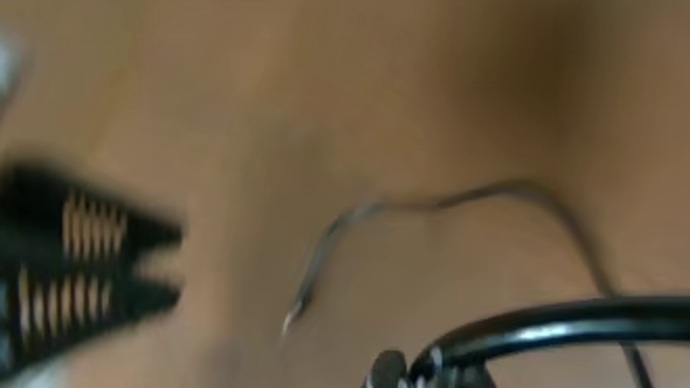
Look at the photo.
Operator: Give the depth of the spot at column 357, row 253 relative to the camera. Give it in centimetres.
Robot: approximately 48.9 centimetres
Operator: Give the depth of the spot at column 518, row 59 relative to the camera. Give it in centimetres.
Robot: approximately 40.8 centimetres
Operator: Give the depth of the spot at column 255, row 224 relative to the camera. Give it in centimetres.
Robot: approximately 61.0 centimetres
Operator: Give the depth of the spot at column 645, row 253 relative to the camera. Give it in centimetres.
Robot: approximately 31.6 centimetres
Operator: Give the depth of the spot at column 524, row 142 relative to the camera. Give it in centimetres.
Robot: approximately 38.9 centimetres
